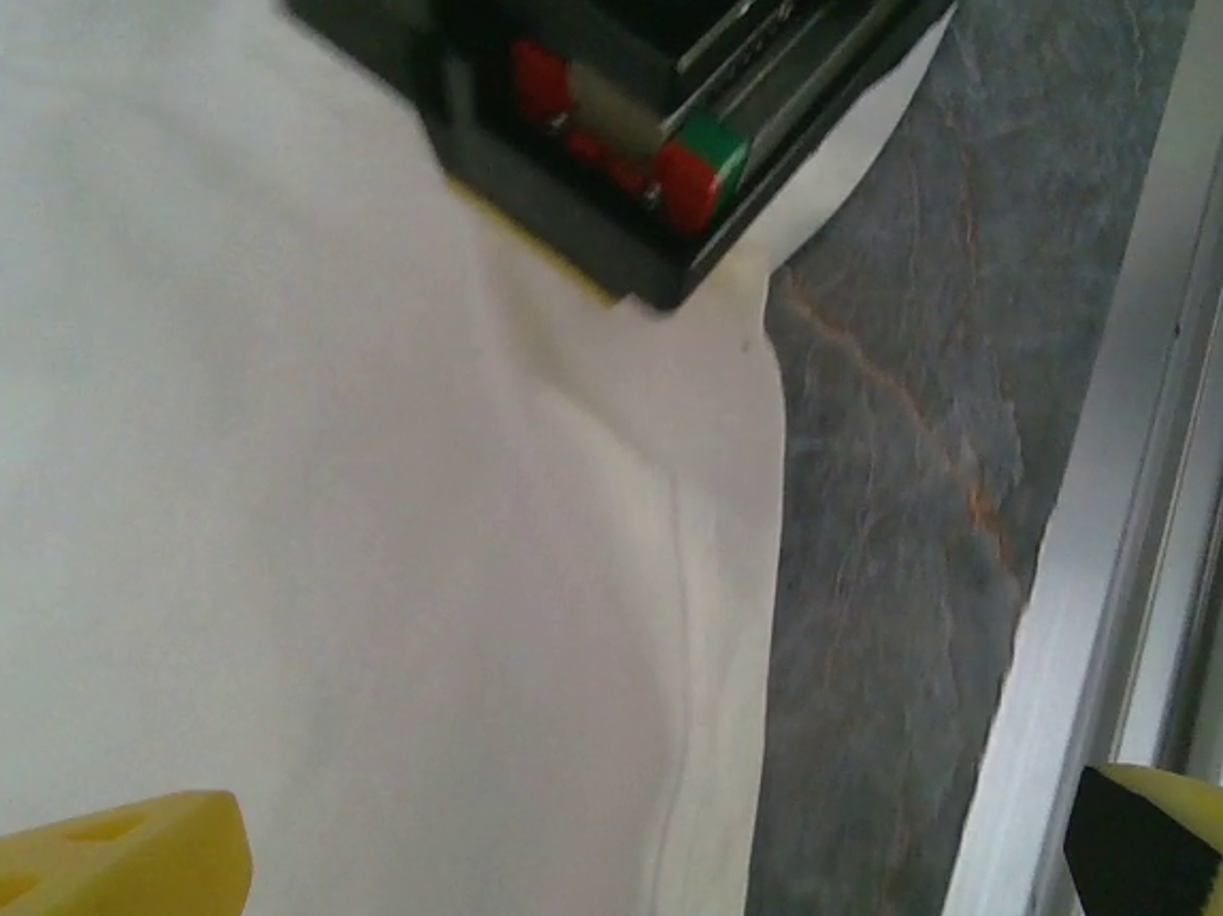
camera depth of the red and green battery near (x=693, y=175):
6 cm
